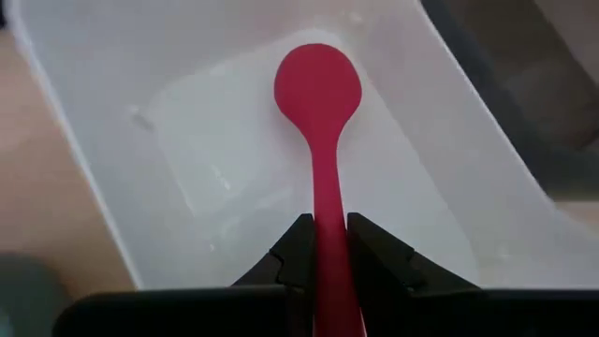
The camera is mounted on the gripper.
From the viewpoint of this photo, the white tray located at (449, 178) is 0.178 meters away.
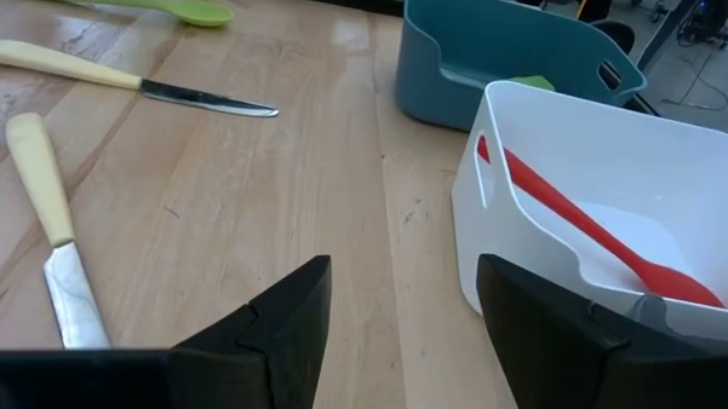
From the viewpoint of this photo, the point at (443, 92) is 0.319 meters away.
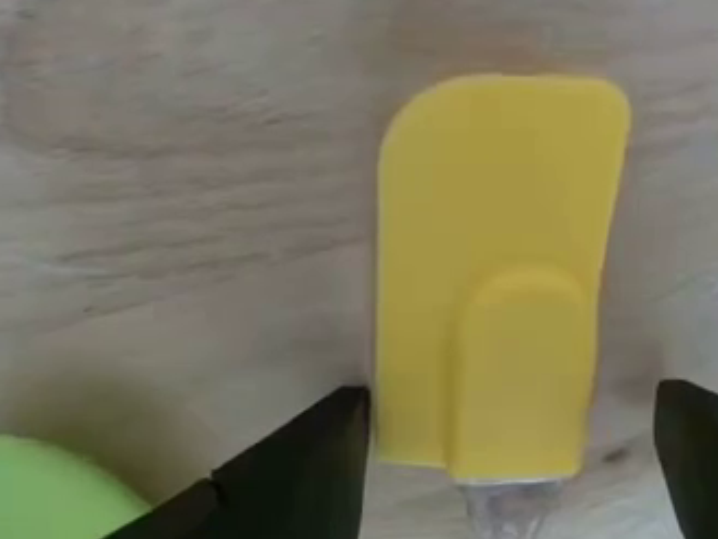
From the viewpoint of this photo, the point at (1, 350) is 0.103 meters away.
